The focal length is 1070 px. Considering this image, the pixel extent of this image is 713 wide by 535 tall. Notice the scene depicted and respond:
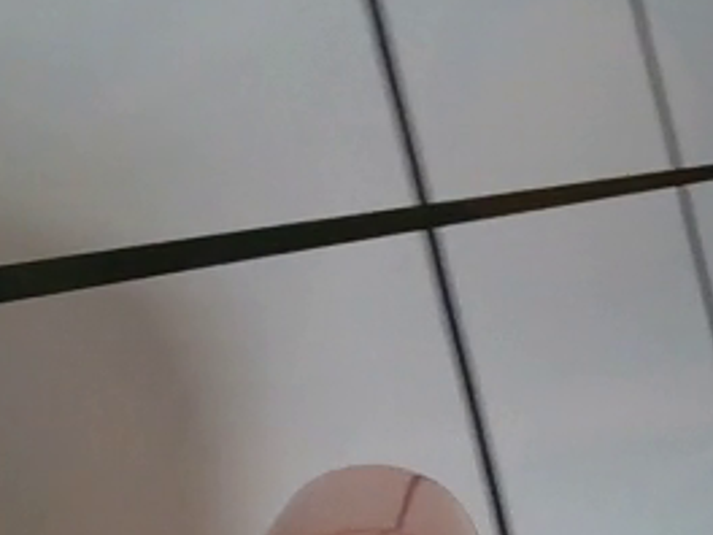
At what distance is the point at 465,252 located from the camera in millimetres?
180

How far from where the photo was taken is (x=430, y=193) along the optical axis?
0.177m

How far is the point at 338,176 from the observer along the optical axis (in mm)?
160

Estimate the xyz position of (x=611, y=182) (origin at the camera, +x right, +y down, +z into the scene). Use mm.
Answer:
(53, -17, 225)

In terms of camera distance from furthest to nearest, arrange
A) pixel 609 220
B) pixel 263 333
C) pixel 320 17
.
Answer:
pixel 609 220, pixel 320 17, pixel 263 333

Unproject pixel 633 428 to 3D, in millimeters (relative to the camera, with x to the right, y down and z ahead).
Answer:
(55, 32, 210)

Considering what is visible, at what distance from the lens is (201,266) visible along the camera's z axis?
136mm

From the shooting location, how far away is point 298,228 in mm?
151

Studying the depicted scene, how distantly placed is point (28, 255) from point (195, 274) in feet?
0.078

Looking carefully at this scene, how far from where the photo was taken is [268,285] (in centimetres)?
14.5

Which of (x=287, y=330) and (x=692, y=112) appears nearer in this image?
(x=287, y=330)

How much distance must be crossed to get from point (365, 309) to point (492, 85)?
60mm

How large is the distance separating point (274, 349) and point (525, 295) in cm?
6.4

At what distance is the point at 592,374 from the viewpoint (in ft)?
0.666

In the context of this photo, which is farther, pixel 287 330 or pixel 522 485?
pixel 522 485

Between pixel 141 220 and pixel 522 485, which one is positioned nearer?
pixel 141 220

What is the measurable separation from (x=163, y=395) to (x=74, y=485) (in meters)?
0.016

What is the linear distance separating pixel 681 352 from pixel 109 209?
148 millimetres

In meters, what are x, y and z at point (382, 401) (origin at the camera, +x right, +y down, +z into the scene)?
(0.004, 0.020, 0.157)

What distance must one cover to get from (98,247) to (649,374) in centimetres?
13.3

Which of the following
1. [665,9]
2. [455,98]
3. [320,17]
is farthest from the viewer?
[665,9]

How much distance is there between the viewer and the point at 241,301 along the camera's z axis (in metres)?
0.140

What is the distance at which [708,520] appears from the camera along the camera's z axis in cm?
22.7
